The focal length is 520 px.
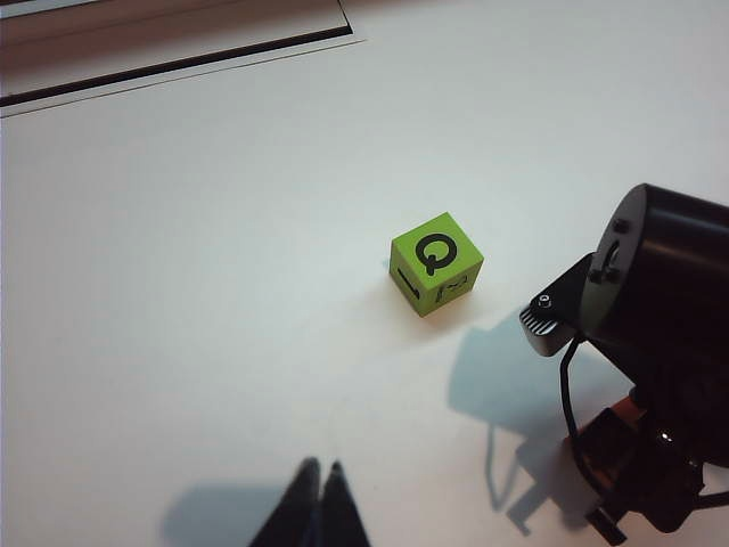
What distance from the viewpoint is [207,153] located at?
1.656ft

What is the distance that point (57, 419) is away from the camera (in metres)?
0.38

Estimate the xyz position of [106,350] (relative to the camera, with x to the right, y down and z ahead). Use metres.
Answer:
(-0.210, 0.059, 0.408)

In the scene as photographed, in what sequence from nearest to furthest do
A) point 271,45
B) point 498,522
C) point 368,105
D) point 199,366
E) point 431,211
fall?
point 498,522 < point 199,366 < point 431,211 < point 368,105 < point 271,45

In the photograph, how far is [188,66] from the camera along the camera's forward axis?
0.56m

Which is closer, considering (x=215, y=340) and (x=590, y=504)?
(x=590, y=504)

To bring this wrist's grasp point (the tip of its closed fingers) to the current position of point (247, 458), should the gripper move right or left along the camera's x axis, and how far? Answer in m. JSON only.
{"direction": "left", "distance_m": 0.081}

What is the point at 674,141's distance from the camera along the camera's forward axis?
0.51 meters

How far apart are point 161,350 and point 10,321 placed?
12.9cm

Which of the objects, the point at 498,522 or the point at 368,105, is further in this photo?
the point at 368,105

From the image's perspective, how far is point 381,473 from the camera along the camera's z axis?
0.36 meters

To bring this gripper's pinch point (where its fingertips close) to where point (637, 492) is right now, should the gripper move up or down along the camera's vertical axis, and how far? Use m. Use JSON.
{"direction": "down", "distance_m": 0.067}

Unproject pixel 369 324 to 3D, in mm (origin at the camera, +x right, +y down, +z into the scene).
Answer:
(-4, 40, 418)

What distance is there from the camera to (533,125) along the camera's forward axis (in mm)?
521

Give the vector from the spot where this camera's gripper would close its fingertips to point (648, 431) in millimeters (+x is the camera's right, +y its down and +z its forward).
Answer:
(145, 39, 162)

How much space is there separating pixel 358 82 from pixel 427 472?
1.296 feet

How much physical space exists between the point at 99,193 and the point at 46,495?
0.26 metres

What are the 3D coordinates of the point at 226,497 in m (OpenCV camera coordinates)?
(-0.102, 0.153, 0.356)

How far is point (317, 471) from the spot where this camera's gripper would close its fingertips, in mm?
289

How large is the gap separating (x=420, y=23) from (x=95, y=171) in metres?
0.39

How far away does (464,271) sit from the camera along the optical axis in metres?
0.39

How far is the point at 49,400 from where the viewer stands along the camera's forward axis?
0.39 m

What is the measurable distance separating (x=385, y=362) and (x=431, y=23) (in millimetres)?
411

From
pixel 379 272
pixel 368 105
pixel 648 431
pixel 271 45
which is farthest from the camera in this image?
pixel 271 45

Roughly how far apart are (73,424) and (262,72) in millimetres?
386

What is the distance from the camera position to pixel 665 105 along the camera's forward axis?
1.750 feet
